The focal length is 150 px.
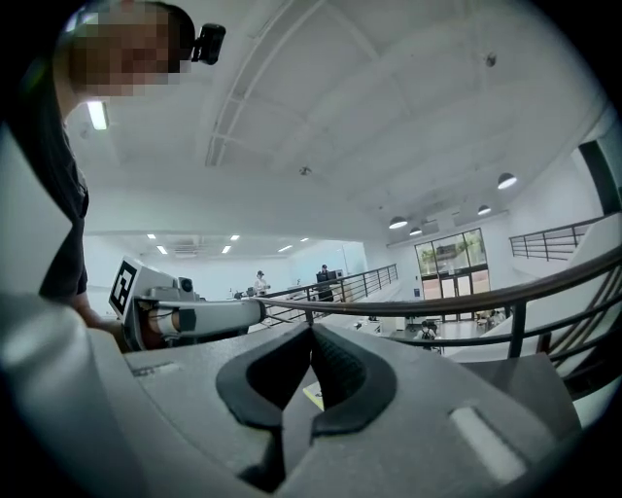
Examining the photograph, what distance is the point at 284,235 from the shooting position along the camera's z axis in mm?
2934

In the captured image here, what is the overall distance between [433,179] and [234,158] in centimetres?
503.5

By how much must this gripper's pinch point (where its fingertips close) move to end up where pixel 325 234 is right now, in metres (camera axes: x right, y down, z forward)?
(0.296, -0.398, 3.464)

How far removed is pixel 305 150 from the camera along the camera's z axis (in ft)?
8.06

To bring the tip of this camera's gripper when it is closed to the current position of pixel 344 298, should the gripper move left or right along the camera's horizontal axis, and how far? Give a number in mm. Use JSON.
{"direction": "right", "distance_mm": 859}

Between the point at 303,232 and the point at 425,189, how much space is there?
13.168 feet

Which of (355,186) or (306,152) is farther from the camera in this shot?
(355,186)

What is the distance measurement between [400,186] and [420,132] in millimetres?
1725

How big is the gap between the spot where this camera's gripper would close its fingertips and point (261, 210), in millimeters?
2804

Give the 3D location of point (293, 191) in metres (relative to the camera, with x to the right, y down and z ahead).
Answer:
(-0.445, -1.268, 3.065)

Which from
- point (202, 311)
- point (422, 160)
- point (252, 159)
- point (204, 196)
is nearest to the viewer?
point (202, 311)

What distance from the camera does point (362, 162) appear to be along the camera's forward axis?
2.91 meters

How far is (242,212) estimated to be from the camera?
2396 millimetres

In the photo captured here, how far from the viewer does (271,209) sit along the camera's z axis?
108.12 inches

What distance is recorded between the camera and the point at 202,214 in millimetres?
1977

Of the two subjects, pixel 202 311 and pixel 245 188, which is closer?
pixel 202 311

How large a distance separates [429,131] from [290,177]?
3.15m

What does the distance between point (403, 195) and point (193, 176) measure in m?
5.33

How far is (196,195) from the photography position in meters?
1.92

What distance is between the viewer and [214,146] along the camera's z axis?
169.9 centimetres

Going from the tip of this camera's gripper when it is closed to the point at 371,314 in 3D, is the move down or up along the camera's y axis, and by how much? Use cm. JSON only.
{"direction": "down", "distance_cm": 34.2}

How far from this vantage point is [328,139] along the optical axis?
7.519ft

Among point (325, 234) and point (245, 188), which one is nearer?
point (245, 188)

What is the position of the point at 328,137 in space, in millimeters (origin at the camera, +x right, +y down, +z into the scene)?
(280, -1999, 2250)

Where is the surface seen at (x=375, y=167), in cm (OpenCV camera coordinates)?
(147.9, -192.9, 306.4)

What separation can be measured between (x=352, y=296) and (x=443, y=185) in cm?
450.3

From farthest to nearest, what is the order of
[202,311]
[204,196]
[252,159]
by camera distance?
[252,159] → [204,196] → [202,311]
